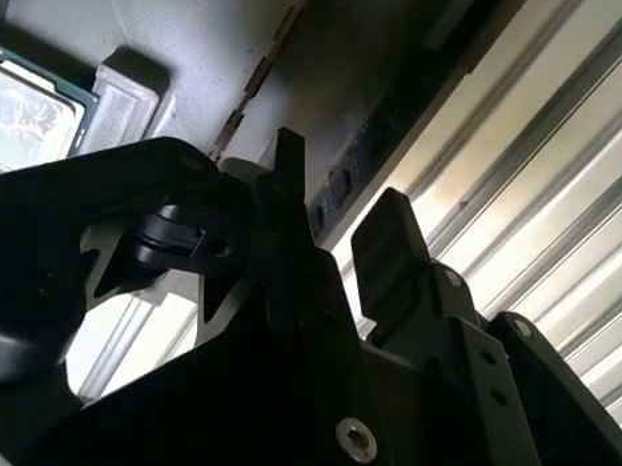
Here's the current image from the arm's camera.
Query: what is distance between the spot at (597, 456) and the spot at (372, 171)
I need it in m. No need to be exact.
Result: 0.08 m
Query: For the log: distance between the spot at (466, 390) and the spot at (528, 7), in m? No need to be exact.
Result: 0.12 m
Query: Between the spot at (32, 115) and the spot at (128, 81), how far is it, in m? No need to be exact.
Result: 0.03 m
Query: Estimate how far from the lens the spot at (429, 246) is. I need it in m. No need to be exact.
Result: 0.19 m
